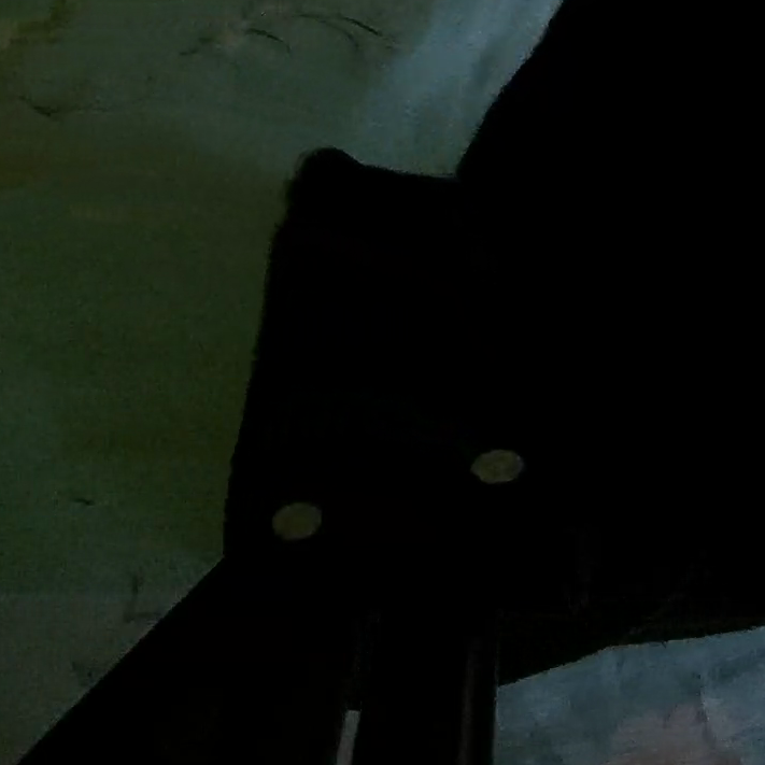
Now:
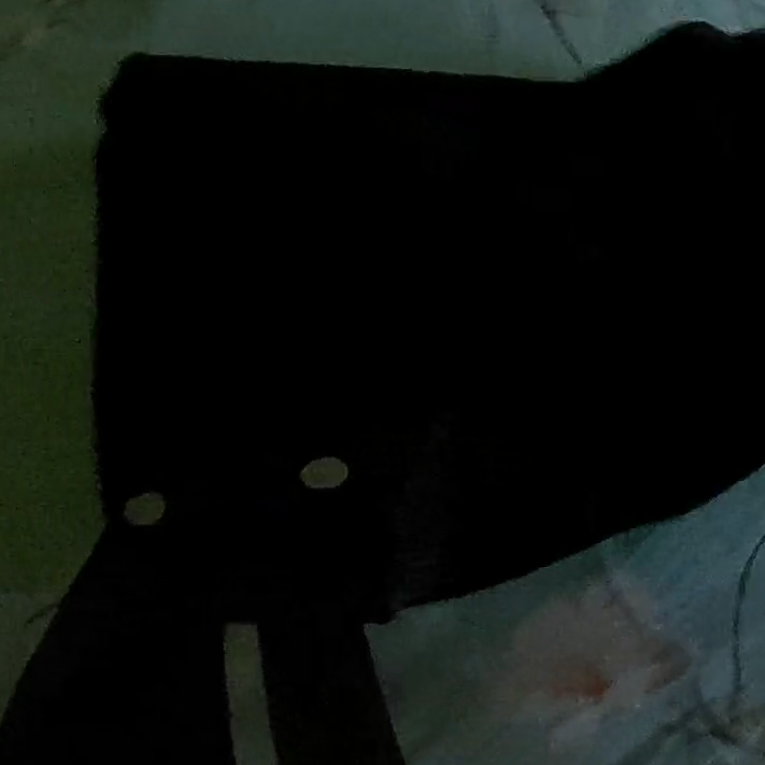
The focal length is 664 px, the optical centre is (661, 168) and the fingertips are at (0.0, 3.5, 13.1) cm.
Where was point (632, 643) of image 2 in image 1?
[702, 754]
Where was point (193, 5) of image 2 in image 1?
[413, 68]
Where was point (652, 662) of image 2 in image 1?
out of view
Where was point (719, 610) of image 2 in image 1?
out of view
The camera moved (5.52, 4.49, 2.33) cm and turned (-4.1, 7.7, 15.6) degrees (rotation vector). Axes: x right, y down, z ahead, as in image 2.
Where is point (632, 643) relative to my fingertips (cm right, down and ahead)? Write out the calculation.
Match in image 1: (702, 754)
Lens distortion: too large to triangulate
Depth ≈ 16.5 cm
Right of the camera ≈ -0.9 cm
Down from the camera ≈ 14.6 cm
From the fingertips = (right, down, depth) − fingertips = (-0.9, 14.6, 16.5) − (0.0, 3.5, 13.1) = (-0.9, 11.1, 3.4) cm
Between the fingers? no
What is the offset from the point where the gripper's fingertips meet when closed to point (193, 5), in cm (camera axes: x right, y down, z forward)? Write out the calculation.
Match in image 1: (413, 68)
Lens distortion: too large to triangulate
Depth ≈ 23.6 cm
Right of the camera ≈ -20.9 cm
Down from the camera ≈ -7.3 cm
From the fingertips = (right, down, depth) − fingertips = (-20.9, -7.3, 23.6) − (0.0, 3.5, 13.1) = (-20.9, -10.8, 10.5) cm
Between the fingers? no
